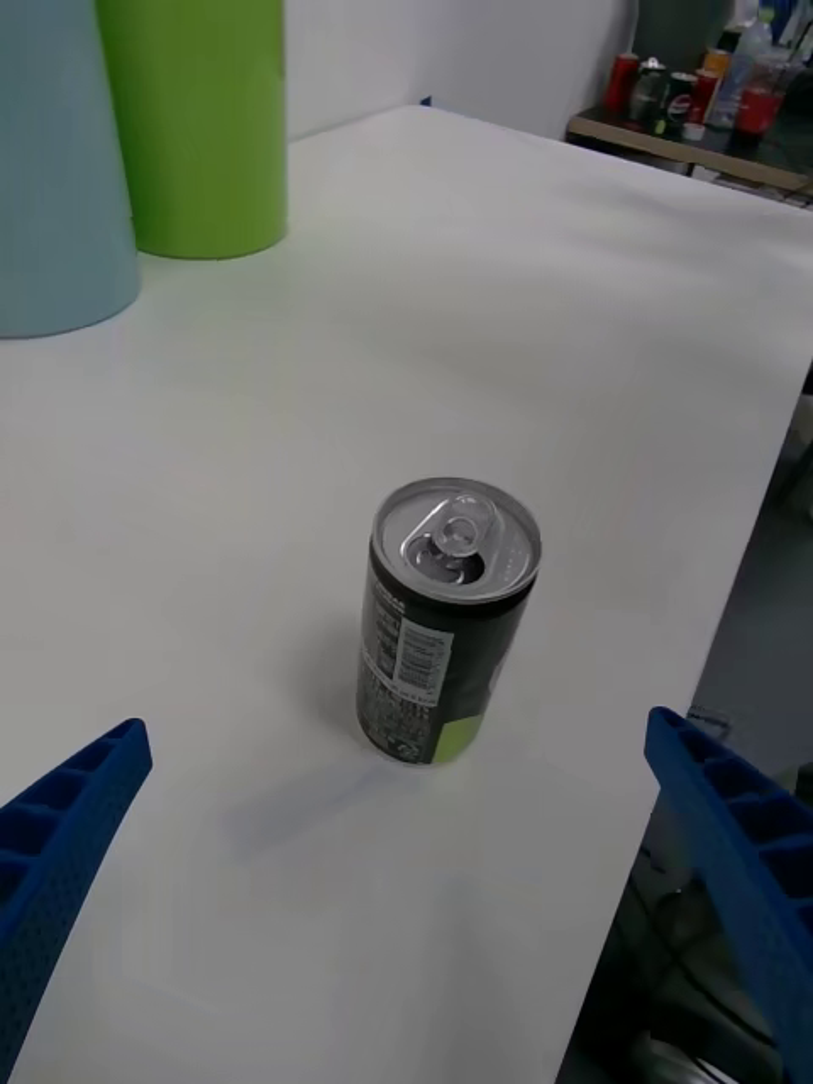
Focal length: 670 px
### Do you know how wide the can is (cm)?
5.0

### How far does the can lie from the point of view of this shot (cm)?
19.1

